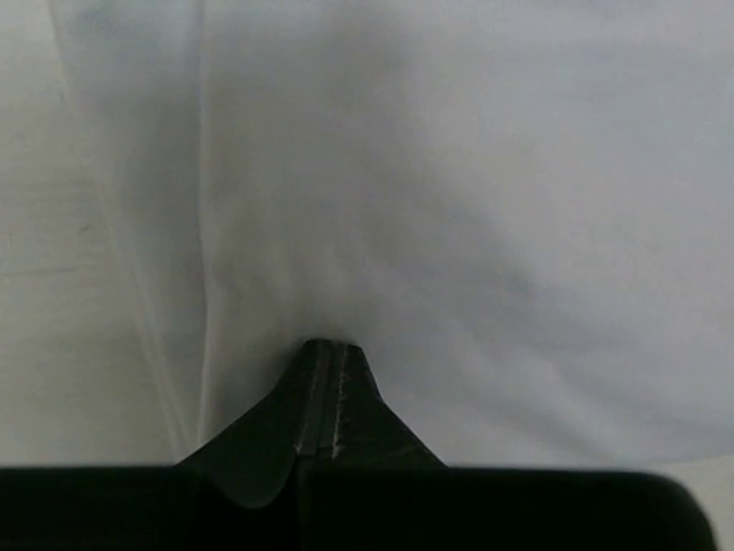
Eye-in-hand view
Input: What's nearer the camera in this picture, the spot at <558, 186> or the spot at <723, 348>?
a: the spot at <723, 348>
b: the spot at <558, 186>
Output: b
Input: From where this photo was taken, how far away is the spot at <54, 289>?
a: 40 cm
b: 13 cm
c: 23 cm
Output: b
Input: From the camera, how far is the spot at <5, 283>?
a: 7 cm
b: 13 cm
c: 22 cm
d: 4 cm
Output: b
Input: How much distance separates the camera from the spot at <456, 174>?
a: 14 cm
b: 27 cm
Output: a
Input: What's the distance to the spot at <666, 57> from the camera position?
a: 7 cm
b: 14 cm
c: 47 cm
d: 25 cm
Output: b
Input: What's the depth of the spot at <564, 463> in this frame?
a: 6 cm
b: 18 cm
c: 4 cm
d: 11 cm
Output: b
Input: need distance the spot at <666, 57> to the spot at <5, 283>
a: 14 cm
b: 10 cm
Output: a
